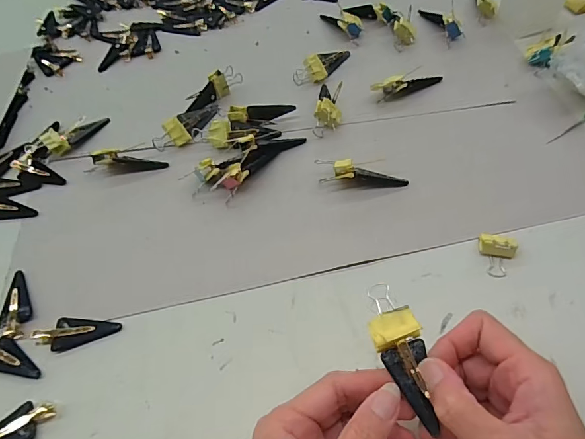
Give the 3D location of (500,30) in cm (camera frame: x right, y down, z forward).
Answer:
(25.4, -23.1, 48.0)

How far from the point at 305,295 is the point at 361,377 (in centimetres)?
9.6

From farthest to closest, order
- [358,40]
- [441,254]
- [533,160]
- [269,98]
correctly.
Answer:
[358,40] > [269,98] > [533,160] > [441,254]

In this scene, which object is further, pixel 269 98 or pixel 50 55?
pixel 50 55

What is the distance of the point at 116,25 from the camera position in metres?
0.584

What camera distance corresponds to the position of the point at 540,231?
1.053ft

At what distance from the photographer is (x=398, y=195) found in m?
0.366

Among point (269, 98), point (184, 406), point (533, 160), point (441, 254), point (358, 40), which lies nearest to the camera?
point (184, 406)

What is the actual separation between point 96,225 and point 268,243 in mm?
166

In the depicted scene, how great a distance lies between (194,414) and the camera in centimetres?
28.2

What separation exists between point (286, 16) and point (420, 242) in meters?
0.381

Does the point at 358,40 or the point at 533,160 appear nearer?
the point at 533,160

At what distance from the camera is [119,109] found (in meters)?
0.485

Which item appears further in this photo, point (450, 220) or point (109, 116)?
point (109, 116)

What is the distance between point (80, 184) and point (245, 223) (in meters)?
0.183

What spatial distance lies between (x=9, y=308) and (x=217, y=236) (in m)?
0.172

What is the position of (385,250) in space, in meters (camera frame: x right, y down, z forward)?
(0.079, 0.026, 0.340)

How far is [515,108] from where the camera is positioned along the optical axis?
0.409 m

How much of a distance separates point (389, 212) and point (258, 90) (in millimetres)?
219

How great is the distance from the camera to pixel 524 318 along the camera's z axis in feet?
0.941

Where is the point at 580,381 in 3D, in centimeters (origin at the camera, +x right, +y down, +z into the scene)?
(19.3, 10.8, 25.8)

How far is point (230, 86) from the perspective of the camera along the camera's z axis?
0.475 meters

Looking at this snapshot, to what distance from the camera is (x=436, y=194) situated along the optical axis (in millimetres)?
361
